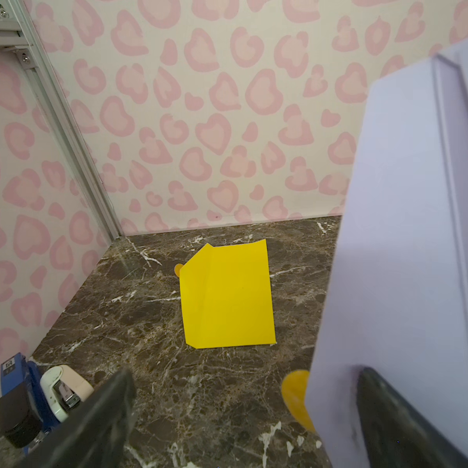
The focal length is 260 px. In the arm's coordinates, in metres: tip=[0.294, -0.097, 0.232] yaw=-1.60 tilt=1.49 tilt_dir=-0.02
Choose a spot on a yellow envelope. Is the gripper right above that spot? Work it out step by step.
Yellow envelope: pixel (226, 285)
Where the gripper would land: below the image
Gap right in the image ≈ -0.045 m
Gap up in the image ≈ 0.284 m
Image right, in the arm's axes = (cos(yaw), sin(yaw)) = (cos(-1.60), sin(-1.60)) = (-0.029, -1.000)
Image up, in the arm's axes = (-sin(yaw), cos(yaw)) = (1.000, -0.029)
Move = gap right · image right + gap up · image up = -0.045 · (-0.029, -1.000) + 0.284 · (1.000, -0.029) = (0.285, 0.037) m
Target = tip + move = (0.294, -0.097) + (0.285, 0.037) = (0.579, -0.060) m
Length of the move = √(0.285² + 0.037²) = 0.287 m
Lined up (within 0.02 m)? 0.287 ≥ 0.02, so no
